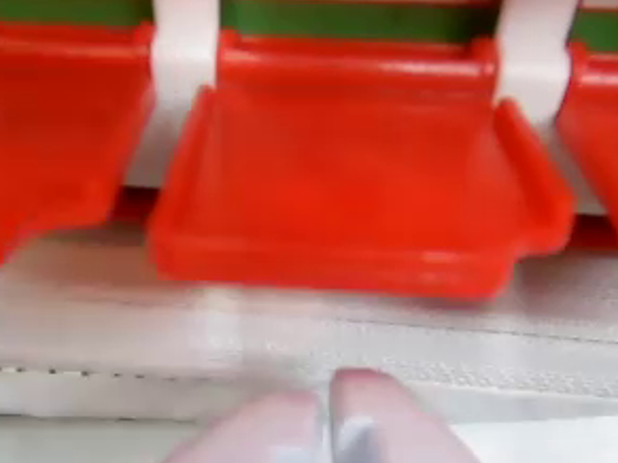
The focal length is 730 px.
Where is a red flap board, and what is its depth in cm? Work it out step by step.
Location: (357, 166)
Endpoints: (174, 161), (556, 171)
Size in the image = sqrt((556 - 174)^2 + (171 - 161)^2) = 382 px
Real size ≈ 2.9 cm
Distance = focal length * real size / size in the image = 730 * 2.9 / 382 = 5.5 cm
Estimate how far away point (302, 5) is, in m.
0.072
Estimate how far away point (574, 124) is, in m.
0.066
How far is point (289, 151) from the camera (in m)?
0.061
